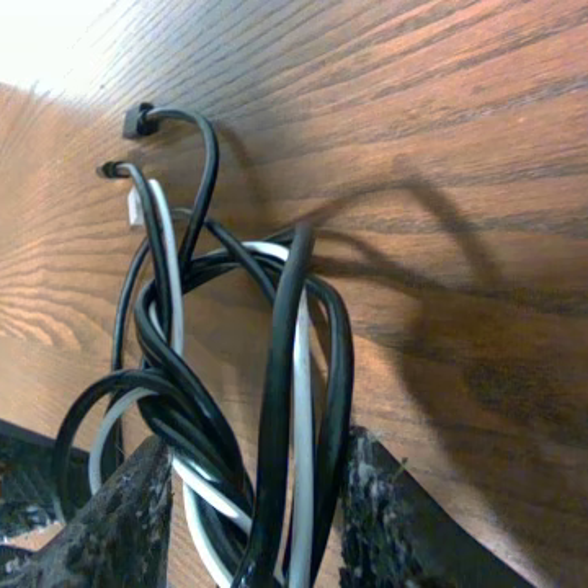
how much the gripper must go left-right, up-down and front-back for touching the small plug at pixel [139, 128]? No need to be exact. left: 50 millimetres, up: 37 millimetres, forward: 189 millimetres
